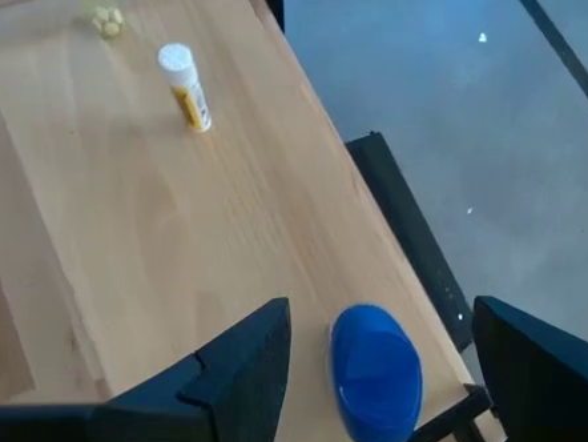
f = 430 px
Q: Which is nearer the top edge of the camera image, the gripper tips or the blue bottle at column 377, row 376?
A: The gripper tips are closer to the top edge than the blue bottle at column 377, row 376.
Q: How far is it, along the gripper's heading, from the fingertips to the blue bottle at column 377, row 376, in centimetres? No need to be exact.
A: 6 cm in the pointing direction.
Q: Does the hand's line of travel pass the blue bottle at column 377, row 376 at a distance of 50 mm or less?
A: No
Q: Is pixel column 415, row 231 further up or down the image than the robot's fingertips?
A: In the image, pixel column 415, row 231 appears further up.
